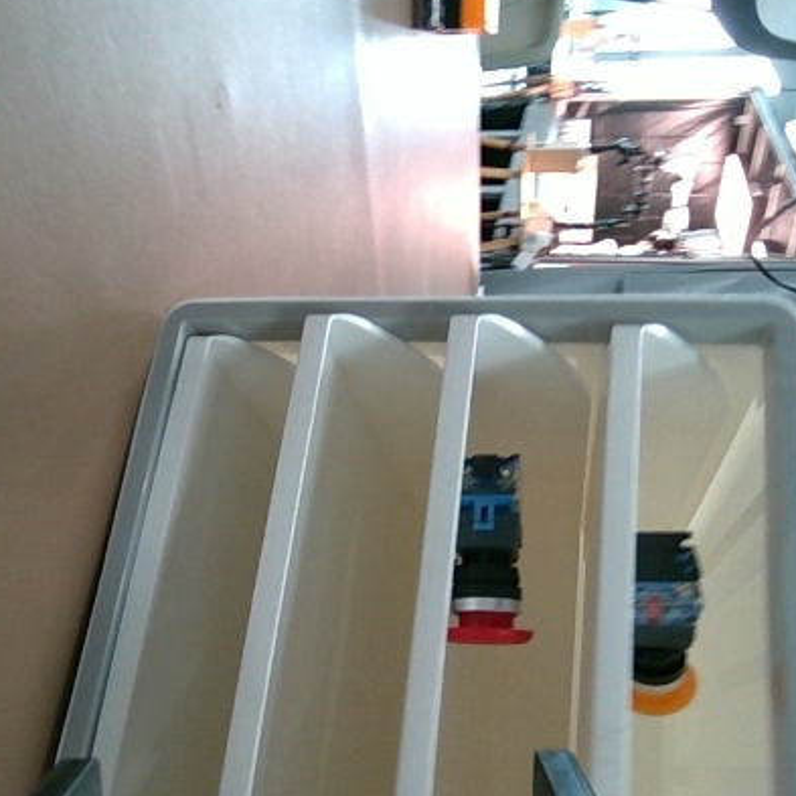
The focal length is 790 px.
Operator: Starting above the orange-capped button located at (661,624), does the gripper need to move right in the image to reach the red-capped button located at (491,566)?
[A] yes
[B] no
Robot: [B] no
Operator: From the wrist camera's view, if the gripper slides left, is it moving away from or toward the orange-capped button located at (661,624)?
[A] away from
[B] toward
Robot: [A] away from
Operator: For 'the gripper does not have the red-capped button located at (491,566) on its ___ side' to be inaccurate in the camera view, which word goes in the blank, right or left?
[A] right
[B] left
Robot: [A] right
